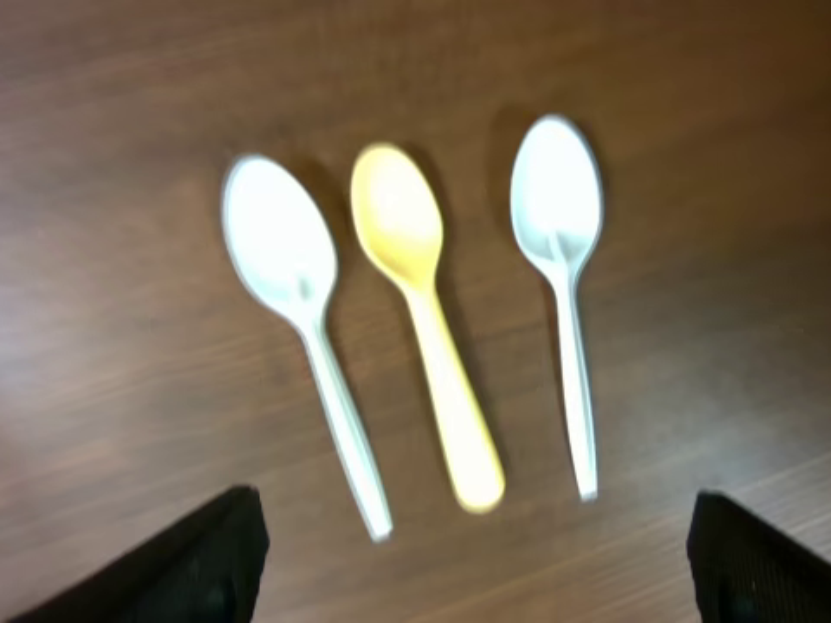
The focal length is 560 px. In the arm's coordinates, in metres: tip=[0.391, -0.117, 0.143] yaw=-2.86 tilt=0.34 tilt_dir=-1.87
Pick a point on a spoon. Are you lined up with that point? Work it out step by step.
Spoon: pixel (276, 227)
Spot straight below the gripper: (412, 340)
Error right in the image ≈ -0.052 m
Error up in the image ≈ 0.047 m
Image right, in the arm's axes = (cos(yaw), sin(yaw)) = (cos(-2.86), sin(-2.86)) = (-0.961, -0.278)
Image up, in the arm's axes = (-sin(yaw), cos(yaw)) = (0.278, -0.961)
Move = error right × image right + error up × image up = -0.052 × (-0.961, -0.278) + 0.047 × (0.278, -0.961) = (0.063, -0.031) m
Target = tip + move = (0.391, -0.117) + (0.063, -0.031) = (0.454, -0.148) m
Length of the move = √(0.063² + (-0.031)²) = 0.070 m
Lined up (within 0.02 m)? 0.070 ≥ 0.02, so no
